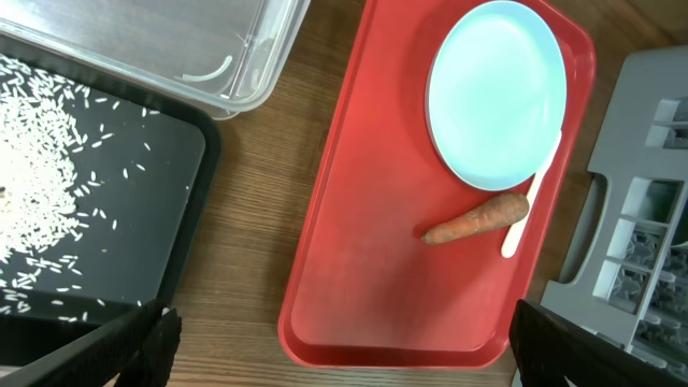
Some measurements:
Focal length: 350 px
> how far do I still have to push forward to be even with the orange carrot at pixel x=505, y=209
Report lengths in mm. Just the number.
244
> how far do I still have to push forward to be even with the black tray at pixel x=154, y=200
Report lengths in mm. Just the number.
158
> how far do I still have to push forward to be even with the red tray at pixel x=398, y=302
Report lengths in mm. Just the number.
205
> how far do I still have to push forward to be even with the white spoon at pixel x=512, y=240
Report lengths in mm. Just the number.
268
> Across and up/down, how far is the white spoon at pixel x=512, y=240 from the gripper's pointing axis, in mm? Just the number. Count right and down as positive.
[194, 152]
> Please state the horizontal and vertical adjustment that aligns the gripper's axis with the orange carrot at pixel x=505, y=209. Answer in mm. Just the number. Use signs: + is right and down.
[166, 98]
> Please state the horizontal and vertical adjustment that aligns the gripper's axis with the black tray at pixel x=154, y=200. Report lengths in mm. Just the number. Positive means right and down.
[-141, 45]
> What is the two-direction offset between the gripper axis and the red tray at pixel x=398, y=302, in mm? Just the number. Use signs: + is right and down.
[56, 187]
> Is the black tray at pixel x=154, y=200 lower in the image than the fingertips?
no
